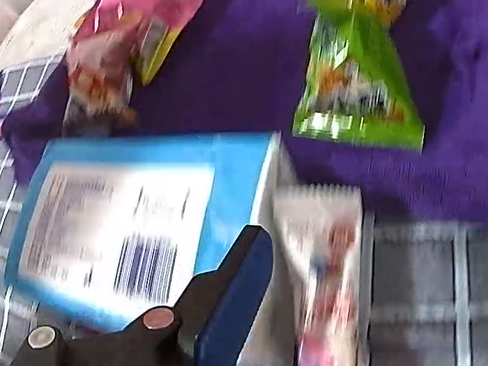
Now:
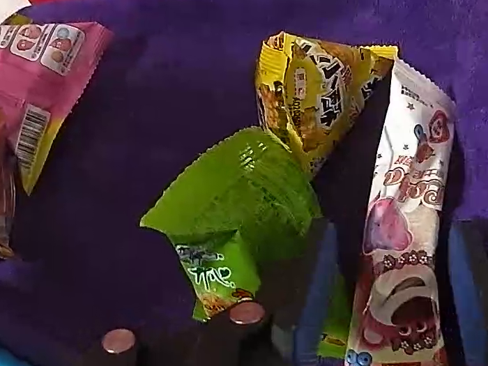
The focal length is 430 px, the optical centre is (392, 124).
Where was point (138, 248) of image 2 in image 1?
[246, 100]
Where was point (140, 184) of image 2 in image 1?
[246, 64]
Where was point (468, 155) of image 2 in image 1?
[474, 7]
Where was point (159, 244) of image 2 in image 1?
[264, 94]
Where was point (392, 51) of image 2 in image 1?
out of view
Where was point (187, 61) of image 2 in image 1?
out of view
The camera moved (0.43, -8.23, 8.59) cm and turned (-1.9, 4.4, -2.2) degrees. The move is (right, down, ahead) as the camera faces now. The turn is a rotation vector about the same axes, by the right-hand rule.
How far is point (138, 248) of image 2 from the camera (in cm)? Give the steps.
Match in image 1: (246, 100)
Lens distortion: too large to triangulate
Estimated depth ≈ 16.2 cm
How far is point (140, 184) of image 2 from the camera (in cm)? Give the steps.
Match in image 1: (246, 64)
Lens distortion: too large to triangulate
Estimated depth ≈ 18.0 cm
